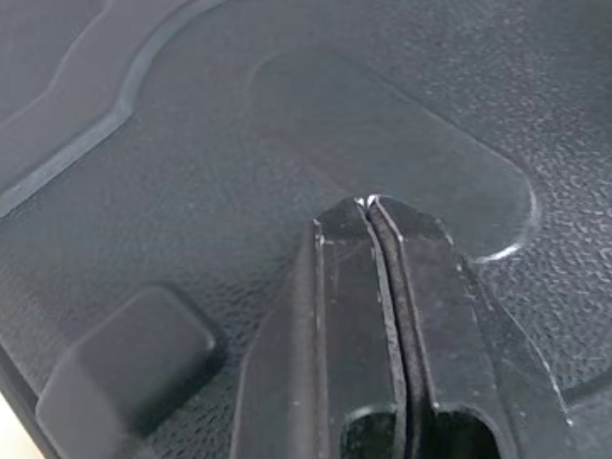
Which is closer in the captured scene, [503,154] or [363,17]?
[503,154]

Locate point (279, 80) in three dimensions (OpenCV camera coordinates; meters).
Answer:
(-0.005, -0.029, 0.128)

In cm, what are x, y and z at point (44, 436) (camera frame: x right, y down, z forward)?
(-4.3, 3.4, 11.1)

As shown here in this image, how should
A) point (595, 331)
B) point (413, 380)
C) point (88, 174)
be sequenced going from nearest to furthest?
point (413, 380), point (595, 331), point (88, 174)

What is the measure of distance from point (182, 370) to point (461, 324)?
47 mm

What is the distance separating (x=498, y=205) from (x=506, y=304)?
1.8 centimetres

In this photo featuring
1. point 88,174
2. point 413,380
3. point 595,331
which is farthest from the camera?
point 88,174

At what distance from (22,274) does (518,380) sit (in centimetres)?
8.6

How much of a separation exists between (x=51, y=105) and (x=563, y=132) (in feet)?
0.323

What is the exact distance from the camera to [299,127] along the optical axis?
0.121 m

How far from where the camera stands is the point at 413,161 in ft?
0.379

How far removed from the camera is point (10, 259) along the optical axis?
0.382 feet

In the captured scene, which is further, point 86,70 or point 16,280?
point 86,70

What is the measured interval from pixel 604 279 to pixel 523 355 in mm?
41

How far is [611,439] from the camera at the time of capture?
8.9cm

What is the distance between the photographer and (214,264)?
0.109 m

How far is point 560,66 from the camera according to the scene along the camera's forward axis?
0.413 ft

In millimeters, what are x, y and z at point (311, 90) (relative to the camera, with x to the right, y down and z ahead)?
(1, -27, 127)

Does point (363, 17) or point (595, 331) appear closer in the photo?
point (595, 331)

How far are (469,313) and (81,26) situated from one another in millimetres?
115

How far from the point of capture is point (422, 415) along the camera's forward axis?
0.201 feet

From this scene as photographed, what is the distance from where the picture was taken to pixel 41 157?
0.408ft

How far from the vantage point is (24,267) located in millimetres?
115
